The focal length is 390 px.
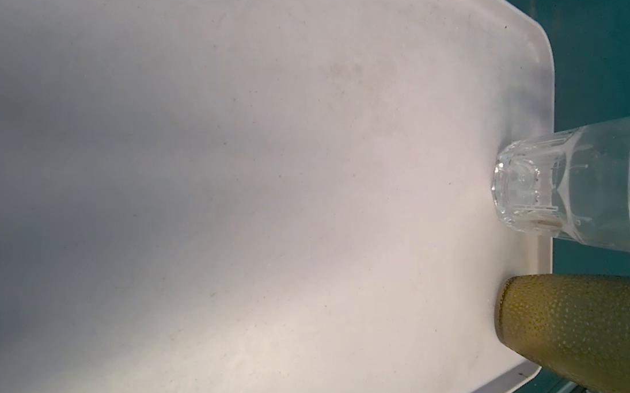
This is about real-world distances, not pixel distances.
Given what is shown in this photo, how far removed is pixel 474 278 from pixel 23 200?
0.798 feet

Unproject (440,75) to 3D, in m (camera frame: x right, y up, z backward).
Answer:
(0.080, 0.070, -0.233)

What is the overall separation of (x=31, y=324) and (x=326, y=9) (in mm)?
158

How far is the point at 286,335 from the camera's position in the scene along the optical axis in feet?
0.576

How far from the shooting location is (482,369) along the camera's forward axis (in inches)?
10.52

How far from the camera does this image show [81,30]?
13.2 centimetres

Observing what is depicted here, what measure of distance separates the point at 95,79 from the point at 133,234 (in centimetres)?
4.8

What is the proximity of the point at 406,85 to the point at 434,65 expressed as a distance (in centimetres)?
3.1

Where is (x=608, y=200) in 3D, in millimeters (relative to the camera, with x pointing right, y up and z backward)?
(176, -2, -209)

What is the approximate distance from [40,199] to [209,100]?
0.060 m

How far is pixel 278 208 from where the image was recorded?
0.172 m

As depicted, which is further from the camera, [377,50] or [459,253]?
[459,253]

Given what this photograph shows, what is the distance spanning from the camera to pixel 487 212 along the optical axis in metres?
0.267

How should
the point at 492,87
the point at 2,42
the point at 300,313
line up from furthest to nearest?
1. the point at 492,87
2. the point at 300,313
3. the point at 2,42

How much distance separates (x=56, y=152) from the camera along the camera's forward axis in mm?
129

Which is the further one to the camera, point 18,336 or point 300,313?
point 300,313

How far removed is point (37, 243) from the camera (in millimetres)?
127

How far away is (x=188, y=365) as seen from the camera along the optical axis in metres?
0.152

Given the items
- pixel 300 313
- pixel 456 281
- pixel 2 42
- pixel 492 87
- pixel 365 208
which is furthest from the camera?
pixel 492 87

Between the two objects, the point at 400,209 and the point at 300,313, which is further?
the point at 400,209

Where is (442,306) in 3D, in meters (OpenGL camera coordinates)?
(0.083, -0.066, -0.237)

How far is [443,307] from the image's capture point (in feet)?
0.782

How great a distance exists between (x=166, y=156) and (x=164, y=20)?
0.147ft
